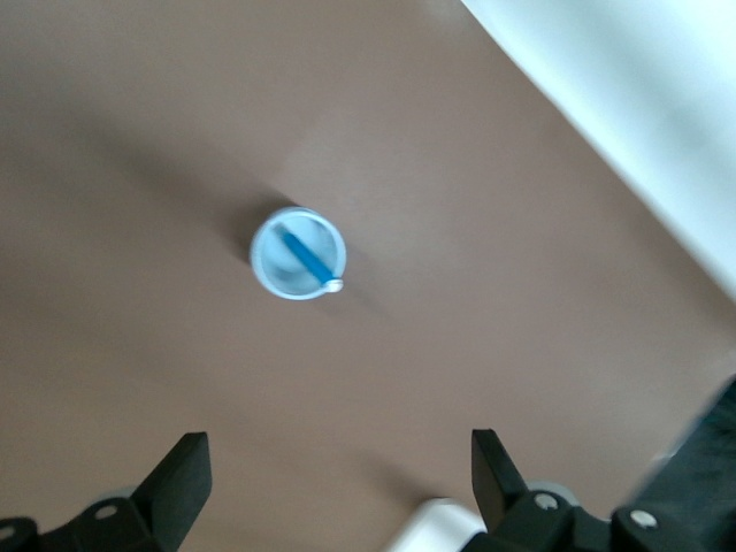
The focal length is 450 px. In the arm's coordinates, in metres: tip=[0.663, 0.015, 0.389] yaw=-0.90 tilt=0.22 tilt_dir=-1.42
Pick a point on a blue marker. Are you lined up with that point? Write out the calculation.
Blue marker: at (334, 284)
Going straight down, the gripper lands at: (298, 259)
Offset right in the picture: about 0.030 m
Offset up in the picture: about -0.009 m
Picture right, in the arm's axes = (cos(yaw), sin(yaw)) = (cos(-0.90), sin(-0.90)) = (0.622, -0.783)
Picture up, in the arm's axes = (-sin(yaw), cos(yaw)) = (0.783, 0.622)
Move = offset right * picture right + offset up * picture up = 0.030 * (0.622, -0.783) + (-0.009) * (0.783, 0.622) = (0.012, -0.029) m
New position = tip + move = (0.663, 0.015) + (0.012, -0.029) = (0.675, -0.014) m
Length of the move = sqrt(0.012^2 + (-0.029)^2) = 0.031 m
Lined up (within 0.02 m)? 0.031 >= 0.02, so no
